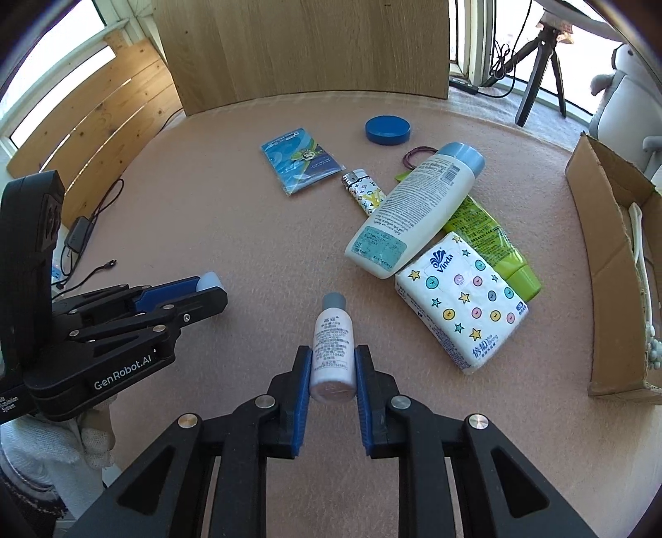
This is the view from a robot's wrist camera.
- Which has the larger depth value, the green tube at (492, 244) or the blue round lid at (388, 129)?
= blue round lid
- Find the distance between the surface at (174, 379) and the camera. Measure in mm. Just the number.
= 171
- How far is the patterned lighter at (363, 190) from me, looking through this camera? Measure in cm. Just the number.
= 19.8
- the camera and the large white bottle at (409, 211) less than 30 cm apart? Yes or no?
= Yes.
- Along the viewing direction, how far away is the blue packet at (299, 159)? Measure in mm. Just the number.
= 235
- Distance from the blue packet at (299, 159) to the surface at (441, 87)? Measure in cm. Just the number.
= 24.6
